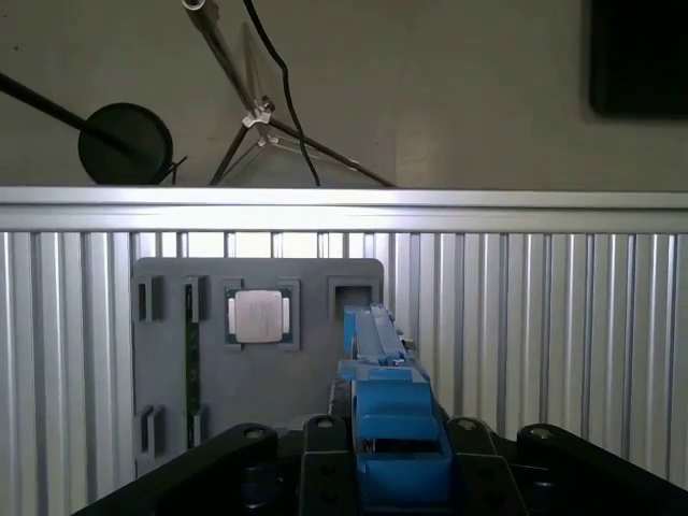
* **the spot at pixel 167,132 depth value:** 108.9 cm.
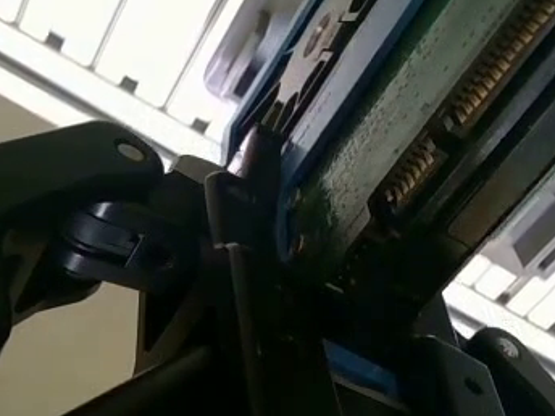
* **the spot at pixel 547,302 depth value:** 36.3 cm.
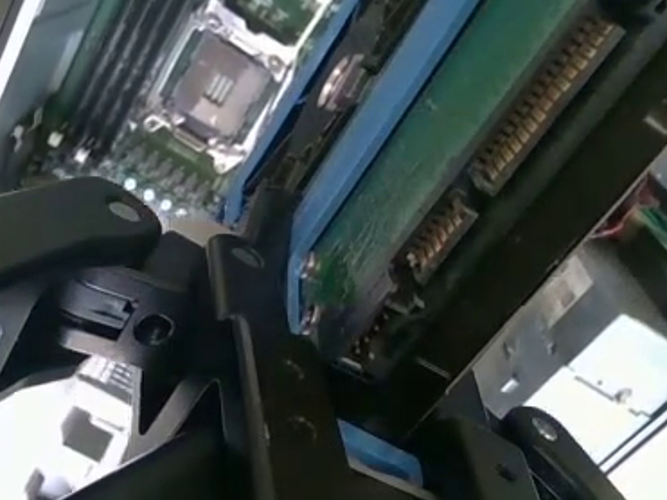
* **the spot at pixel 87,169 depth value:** 51.5 cm.
